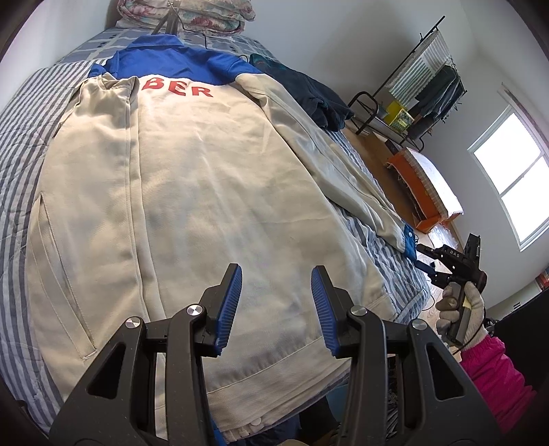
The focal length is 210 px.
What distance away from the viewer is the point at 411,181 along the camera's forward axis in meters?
1.662

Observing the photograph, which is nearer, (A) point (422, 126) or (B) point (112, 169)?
(B) point (112, 169)

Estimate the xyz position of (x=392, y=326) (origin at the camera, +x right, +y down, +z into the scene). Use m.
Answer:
(0.050, 0.046, 0.070)

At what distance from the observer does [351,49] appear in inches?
58.75

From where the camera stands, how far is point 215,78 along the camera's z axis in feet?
1.443

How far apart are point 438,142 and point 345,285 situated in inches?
144.43

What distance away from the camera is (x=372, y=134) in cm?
197.4

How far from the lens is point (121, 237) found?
0.566 feet

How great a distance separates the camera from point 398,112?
1.955 m

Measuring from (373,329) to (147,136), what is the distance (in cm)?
33.5

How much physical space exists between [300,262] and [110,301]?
8.94 inches

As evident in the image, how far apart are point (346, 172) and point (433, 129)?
342.5 cm

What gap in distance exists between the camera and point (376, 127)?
2156 mm

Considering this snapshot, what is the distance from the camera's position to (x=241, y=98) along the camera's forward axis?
419 mm

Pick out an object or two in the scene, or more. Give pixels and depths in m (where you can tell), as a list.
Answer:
- clothes rack (422, 89): 1.712 m
- dark garment (308, 96): 0.513 m
- striped bed (20, 144)
- cuff (409, 242): 0.445 m
- large cream jacket (192, 191): 0.248 m

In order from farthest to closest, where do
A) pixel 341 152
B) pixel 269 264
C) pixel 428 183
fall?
pixel 428 183 → pixel 341 152 → pixel 269 264

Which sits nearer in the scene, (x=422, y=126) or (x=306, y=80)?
(x=306, y=80)

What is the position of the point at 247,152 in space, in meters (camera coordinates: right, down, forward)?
(-0.047, -0.107, 0.339)
